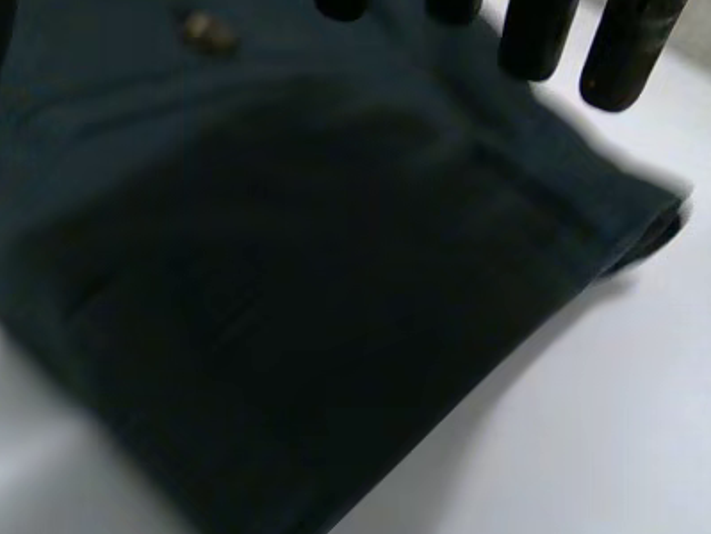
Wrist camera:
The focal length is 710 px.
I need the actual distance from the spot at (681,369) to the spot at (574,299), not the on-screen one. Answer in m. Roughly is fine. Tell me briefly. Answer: The real-world distance between the spot at (681,369) and the spot at (574,299) is approximately 0.04 m.
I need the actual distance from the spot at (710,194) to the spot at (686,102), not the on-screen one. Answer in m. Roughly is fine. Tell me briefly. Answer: The real-world distance between the spot at (710,194) and the spot at (686,102) is approximately 0.15 m.
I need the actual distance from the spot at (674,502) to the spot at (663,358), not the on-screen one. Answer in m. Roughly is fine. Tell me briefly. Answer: The real-world distance between the spot at (674,502) and the spot at (663,358) is approximately 0.06 m.
